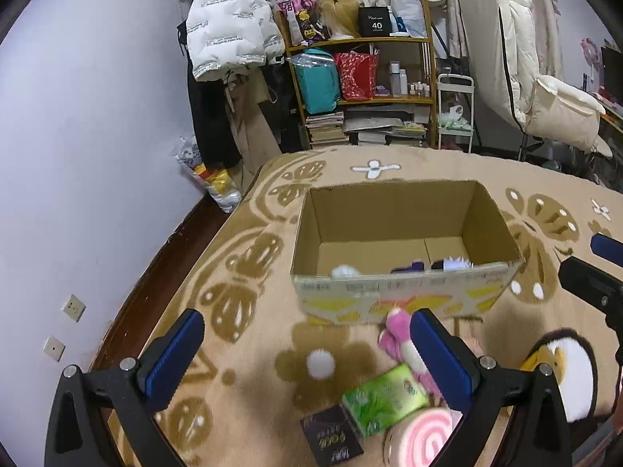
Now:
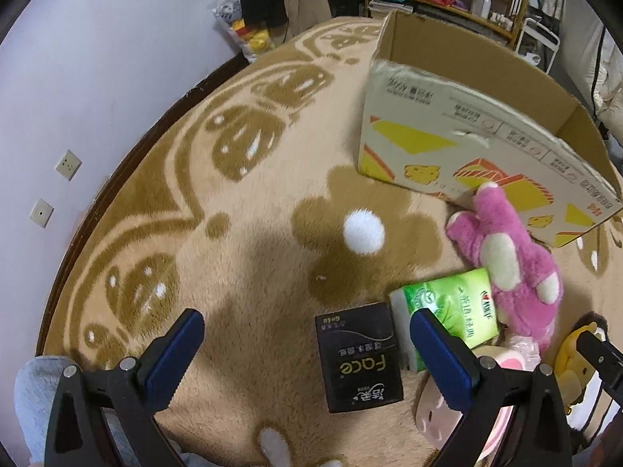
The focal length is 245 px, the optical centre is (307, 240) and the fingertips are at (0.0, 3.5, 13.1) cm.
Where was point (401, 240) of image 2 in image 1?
[345, 362]
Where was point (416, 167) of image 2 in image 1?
[343, 315]
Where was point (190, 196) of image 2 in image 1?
[203, 357]
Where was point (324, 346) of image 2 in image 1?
[308, 435]
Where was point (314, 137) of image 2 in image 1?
[277, 303]
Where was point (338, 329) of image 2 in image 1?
[313, 424]
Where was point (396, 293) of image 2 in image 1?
[343, 397]
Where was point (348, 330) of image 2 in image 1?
[318, 423]
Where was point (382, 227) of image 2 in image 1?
[332, 357]
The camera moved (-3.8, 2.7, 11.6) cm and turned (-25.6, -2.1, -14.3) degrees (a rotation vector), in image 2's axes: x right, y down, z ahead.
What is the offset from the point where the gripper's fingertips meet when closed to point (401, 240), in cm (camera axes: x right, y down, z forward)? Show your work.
Same point in image 1: (345, 362)
Lens distortion: large, but it has little effect on this depth
With the camera's turn undone = (345, 362) rotated by (25.6, 2.1, 14.3) degrees = (334, 251)
Parallax in x = 334 - 401 = -67 px
Pixels from centre = 334 - 307 = 27 px
Depth = (focal length × move right - pixels from centre × move ahead) / parallax = (245 × (-3.8) - 27 × 11.6) / (-67) = (-931 - 313.2) / (-67) = -1244.2 / (-67) = 18.6 cm
Right of the camera ≈ 7.5 cm
Down from the camera ≈ 0.0 cm
Offset = (right, down, depth) - fingertips = (7.5, 0.0, 18.6) - (0.0, 3.5, 13.1) = (7.5, -3.5, 5.5) cm
Between the fingers? no
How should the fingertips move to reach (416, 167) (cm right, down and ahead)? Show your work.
Same point in image 1: (343, 315)
Lens distortion: too large to triangulate
Depth ≈ 16.5 cm
Right of the camera ≈ 8.2 cm
Down from the camera ≈ -5.5 cm
Offset = (right, down, depth) - fingertips = (8.2, -5.5, 16.5) - (0.0, 3.5, 13.1) = (8.2, -9.0, 3.4) cm
Between the fingers? no
